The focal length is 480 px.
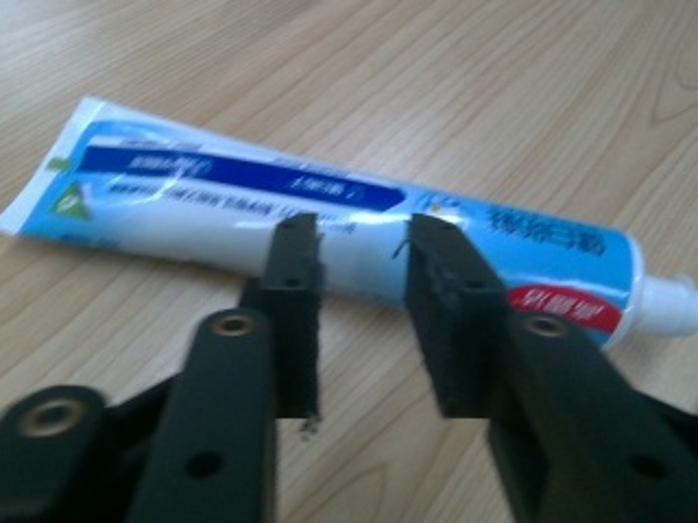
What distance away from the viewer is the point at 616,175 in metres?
0.190

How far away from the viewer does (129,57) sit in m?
0.192

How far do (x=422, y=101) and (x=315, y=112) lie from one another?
0.045m

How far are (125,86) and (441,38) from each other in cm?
13.7

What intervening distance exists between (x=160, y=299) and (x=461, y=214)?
98 millimetres

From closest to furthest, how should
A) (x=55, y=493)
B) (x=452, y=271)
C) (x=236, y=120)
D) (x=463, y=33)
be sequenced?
(x=55, y=493), (x=452, y=271), (x=236, y=120), (x=463, y=33)

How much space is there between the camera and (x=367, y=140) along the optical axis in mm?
186

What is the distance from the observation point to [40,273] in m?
0.151

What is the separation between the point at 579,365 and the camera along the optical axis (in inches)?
2.65

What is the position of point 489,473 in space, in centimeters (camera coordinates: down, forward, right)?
(6.2, 14.0, 4.1)

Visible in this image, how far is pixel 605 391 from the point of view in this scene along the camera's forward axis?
62 mm

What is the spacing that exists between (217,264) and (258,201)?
0.025 meters

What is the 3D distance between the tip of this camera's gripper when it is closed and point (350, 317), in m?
0.047

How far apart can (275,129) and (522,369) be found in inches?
5.61

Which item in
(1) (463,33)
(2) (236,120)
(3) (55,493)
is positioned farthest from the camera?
(1) (463,33)

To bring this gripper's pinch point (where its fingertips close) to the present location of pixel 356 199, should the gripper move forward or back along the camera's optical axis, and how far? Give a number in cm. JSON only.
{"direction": "forward", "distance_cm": 2.4}

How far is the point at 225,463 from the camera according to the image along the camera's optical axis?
52mm

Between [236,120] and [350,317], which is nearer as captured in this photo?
[350,317]

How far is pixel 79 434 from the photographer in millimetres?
56

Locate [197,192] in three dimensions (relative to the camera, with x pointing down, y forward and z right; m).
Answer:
(-0.021, 0.140, -0.045)

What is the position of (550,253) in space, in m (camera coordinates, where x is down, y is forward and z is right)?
(-0.002, 0.130, 0.054)

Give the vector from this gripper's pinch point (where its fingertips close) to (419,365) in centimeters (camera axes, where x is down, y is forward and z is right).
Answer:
(3.1, 3.9, 1.6)

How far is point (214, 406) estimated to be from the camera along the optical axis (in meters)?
0.059

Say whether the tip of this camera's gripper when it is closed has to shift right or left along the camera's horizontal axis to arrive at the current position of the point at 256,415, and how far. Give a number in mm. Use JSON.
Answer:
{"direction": "left", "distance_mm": 18}

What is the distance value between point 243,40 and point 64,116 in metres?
0.079

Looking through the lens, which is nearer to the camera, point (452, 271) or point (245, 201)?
point (452, 271)

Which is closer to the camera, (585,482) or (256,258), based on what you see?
(585,482)
